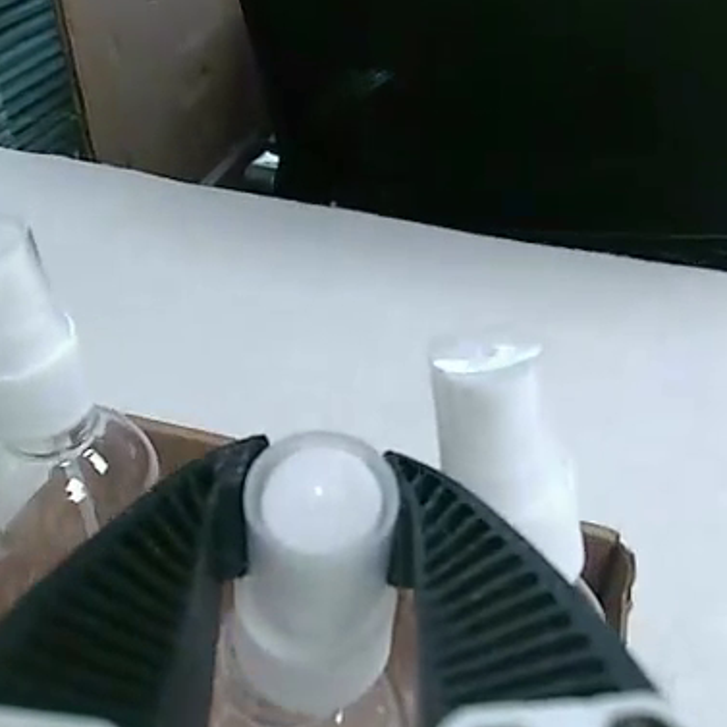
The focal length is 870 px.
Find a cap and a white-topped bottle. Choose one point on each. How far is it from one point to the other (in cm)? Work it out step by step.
Cap: at (309, 527), depth: about 12.1 cm
White-topped bottle: at (502, 450), depth: about 13.0 cm
Difference across the image: about 3.0 cm
Depth difference = 13.0 - 12.1 = 0.9 cm
Distance = sqrt(difference across the image^2 + depth difference^2) = sqrt(3.0^2 + 0.9^2) = 3.1 cm
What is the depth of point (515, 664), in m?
0.092
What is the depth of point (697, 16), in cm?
42.8
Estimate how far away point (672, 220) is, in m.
0.518
